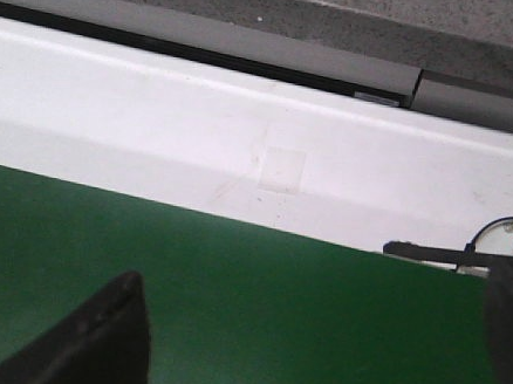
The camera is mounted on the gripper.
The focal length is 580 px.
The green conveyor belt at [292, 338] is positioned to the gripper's left.
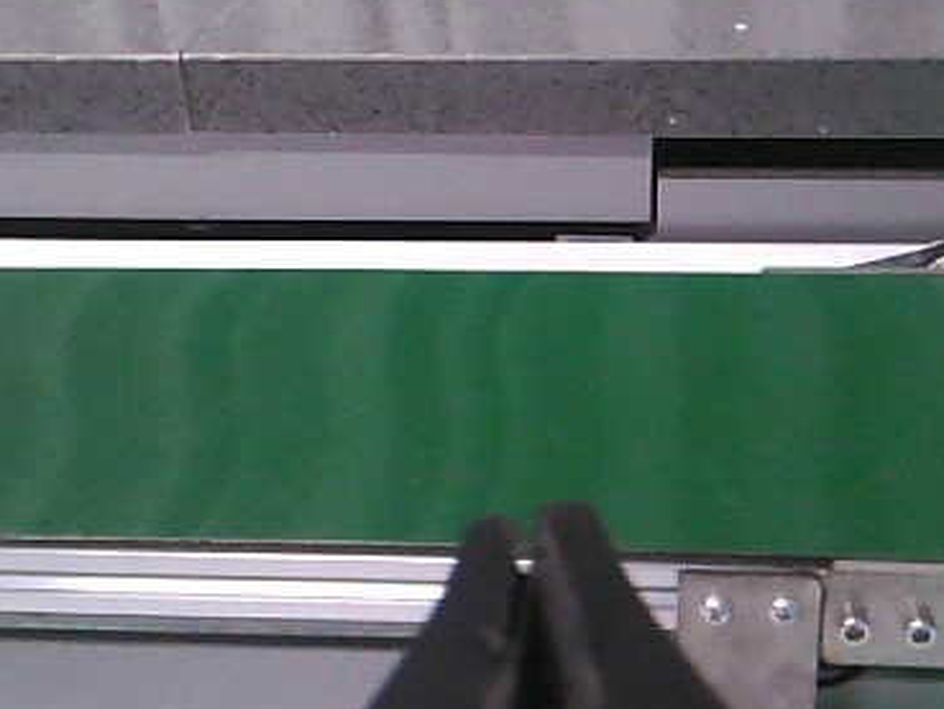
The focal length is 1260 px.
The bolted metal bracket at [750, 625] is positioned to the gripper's right.
